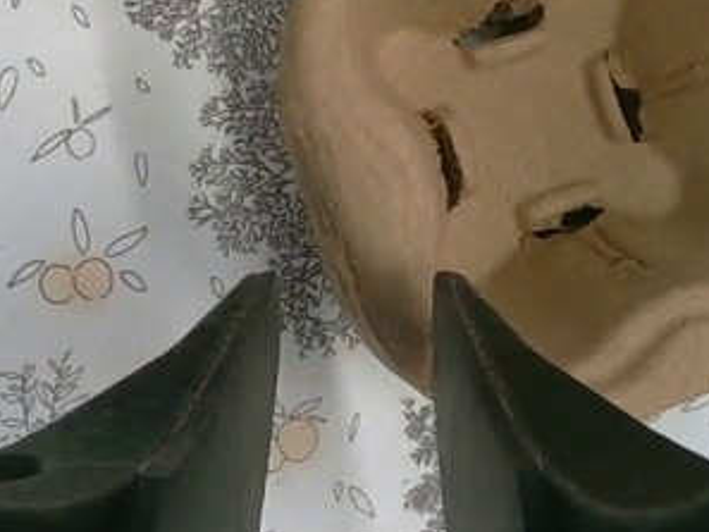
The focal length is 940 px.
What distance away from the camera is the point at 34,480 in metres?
0.072

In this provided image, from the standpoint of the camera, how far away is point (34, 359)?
0.216m

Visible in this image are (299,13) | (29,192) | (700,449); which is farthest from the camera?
(700,449)

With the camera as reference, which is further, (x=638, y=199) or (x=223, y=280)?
(x=223, y=280)

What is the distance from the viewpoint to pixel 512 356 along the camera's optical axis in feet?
0.351

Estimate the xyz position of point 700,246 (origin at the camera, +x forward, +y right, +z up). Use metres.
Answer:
(0.187, 0.069, 0.004)

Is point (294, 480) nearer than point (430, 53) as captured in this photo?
No

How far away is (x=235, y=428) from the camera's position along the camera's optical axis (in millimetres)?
101

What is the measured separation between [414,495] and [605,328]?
85mm

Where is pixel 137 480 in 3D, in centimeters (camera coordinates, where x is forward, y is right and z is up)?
(7.1, -1.6, -1.6)

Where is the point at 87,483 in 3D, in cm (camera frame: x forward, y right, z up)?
(7.0, -1.9, -1.6)

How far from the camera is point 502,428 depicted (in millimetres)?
88

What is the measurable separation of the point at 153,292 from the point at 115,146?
0.115 ft

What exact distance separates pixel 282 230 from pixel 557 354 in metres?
0.081

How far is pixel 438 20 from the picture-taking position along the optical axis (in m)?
0.181

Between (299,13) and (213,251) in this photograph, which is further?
(213,251)

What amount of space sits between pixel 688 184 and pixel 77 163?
136mm

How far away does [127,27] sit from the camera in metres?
0.216

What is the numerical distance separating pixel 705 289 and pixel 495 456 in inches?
4.00

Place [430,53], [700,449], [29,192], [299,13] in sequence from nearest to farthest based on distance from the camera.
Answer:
[299,13] → [430,53] → [29,192] → [700,449]

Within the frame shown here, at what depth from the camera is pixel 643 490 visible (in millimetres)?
40

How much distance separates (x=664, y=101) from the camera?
0.196 metres
